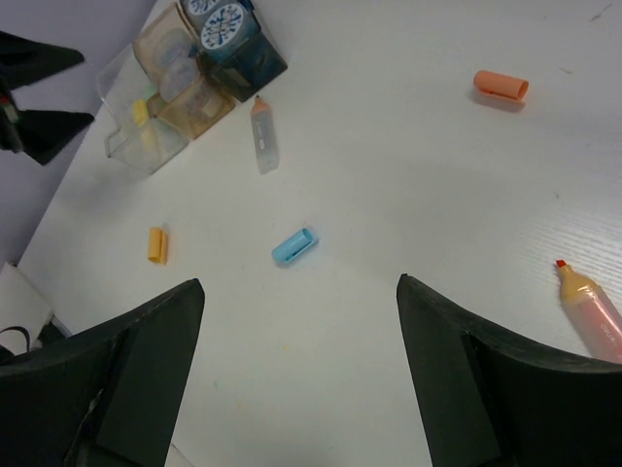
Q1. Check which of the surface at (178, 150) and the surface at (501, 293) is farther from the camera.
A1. surface at (178, 150)

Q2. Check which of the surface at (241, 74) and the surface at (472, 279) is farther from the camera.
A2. surface at (241, 74)

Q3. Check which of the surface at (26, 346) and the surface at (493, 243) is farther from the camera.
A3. surface at (26, 346)

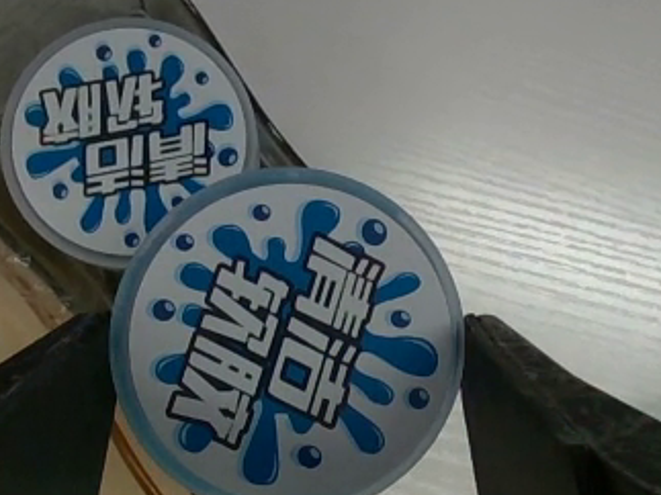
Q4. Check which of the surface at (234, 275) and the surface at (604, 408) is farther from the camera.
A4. surface at (234, 275)

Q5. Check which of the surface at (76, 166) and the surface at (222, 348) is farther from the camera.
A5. surface at (76, 166)

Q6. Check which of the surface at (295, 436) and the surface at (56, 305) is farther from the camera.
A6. surface at (56, 305)

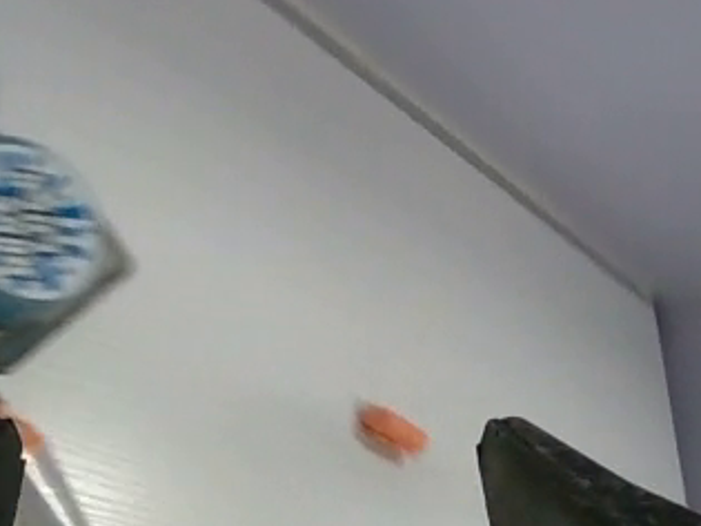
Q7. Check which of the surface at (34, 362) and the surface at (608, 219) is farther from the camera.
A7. surface at (608, 219)

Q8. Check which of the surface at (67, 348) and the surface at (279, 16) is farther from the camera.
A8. surface at (279, 16)

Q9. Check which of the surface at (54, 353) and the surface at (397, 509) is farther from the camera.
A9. surface at (397, 509)

